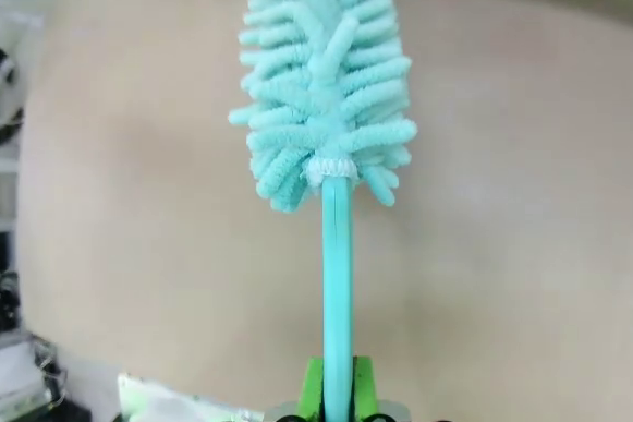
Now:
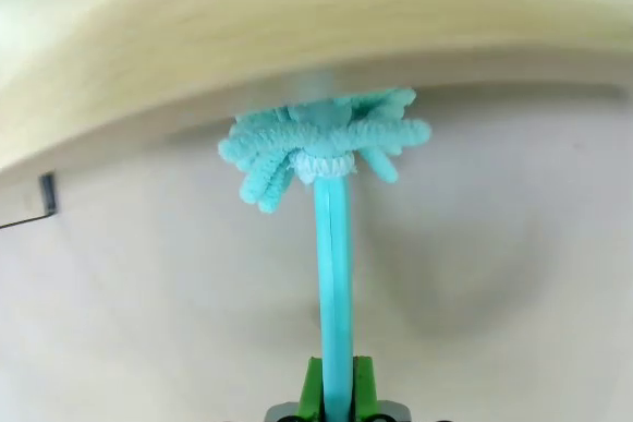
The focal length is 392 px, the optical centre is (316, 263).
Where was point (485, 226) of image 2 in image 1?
[597, 75]
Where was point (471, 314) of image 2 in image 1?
[590, 125]
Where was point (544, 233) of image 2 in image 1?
[627, 90]
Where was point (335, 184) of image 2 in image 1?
moved
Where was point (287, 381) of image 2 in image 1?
[465, 150]
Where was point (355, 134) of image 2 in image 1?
moved
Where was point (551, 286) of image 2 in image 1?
out of view
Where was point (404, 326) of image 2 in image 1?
[551, 122]
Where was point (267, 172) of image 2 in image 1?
moved
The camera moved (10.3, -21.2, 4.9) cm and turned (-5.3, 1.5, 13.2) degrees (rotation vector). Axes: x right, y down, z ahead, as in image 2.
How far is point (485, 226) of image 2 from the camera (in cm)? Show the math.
In image 1: (597, 75)
Lens distortion: too large to triangulate
Depth ≈ 18.4 cm
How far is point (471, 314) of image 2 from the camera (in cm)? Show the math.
In image 1: (590, 125)
Lens distortion: too large to triangulate
Depth ≈ 19.7 cm
